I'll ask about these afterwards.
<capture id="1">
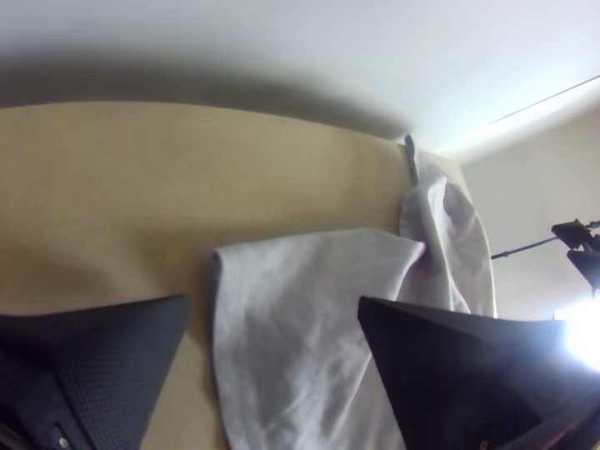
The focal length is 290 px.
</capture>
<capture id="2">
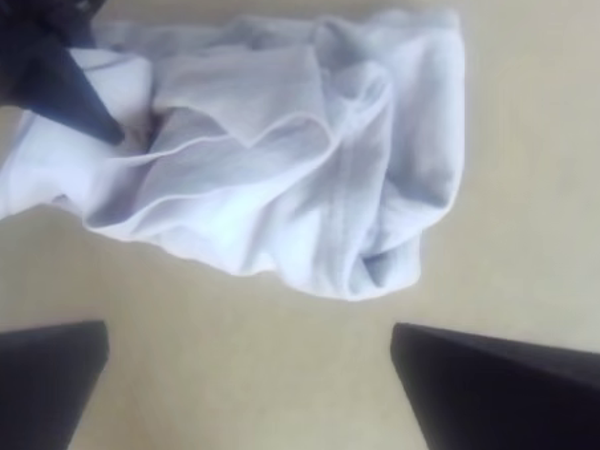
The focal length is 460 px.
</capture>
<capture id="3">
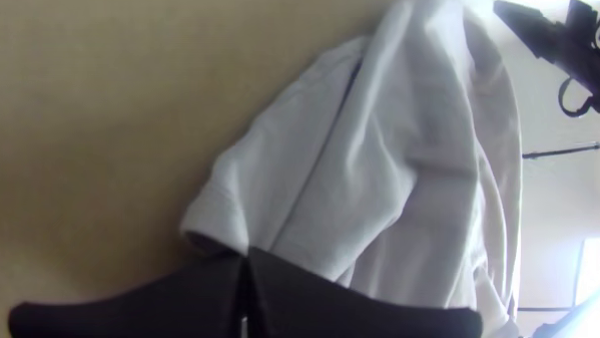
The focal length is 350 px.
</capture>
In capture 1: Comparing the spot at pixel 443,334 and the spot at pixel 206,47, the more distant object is the spot at pixel 206,47.
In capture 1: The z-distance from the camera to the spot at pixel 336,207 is 22.8 centimeters.
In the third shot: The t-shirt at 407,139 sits 21.0 centimeters from the camera.
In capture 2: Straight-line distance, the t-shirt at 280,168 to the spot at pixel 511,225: 11.9 centimeters.
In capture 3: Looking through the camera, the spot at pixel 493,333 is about 40.4 centimeters away.
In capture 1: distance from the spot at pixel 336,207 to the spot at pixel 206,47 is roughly 20.4 centimeters
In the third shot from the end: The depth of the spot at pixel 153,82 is 25.3 centimeters.
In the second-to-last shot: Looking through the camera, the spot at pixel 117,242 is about 31.6 centimeters away.
